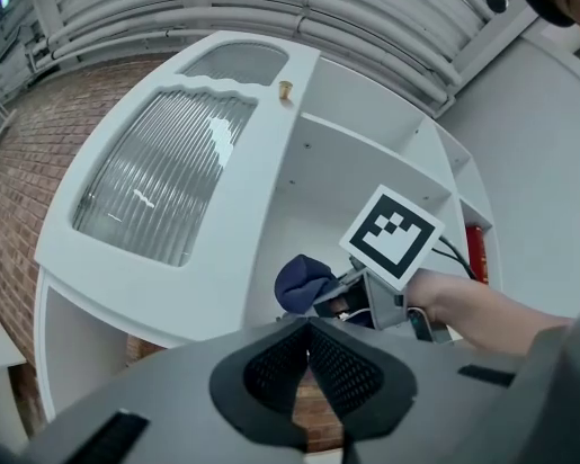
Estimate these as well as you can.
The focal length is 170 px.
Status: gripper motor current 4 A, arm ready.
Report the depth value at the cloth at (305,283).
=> About 18.0 centimetres from the camera.
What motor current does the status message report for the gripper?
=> 4 A
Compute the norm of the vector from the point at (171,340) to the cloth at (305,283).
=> Close to 14.5 centimetres.
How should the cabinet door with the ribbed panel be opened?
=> Gently, by its small knob
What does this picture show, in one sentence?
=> It shows a gripper's view of an open white cabinet, with a person's arm and a device bearing a square marker in front of its shelves.
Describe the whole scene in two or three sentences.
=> A white cabinet with an open door stands in a room with a brick wall and white pipes along the ceiling. The door has ribbed, see-through panels and a small gold-coloured knob. In front of the shelves, a person's arm is next to a device with a black-and-white square marker, and a dark blue, soft-looking item is beside it.
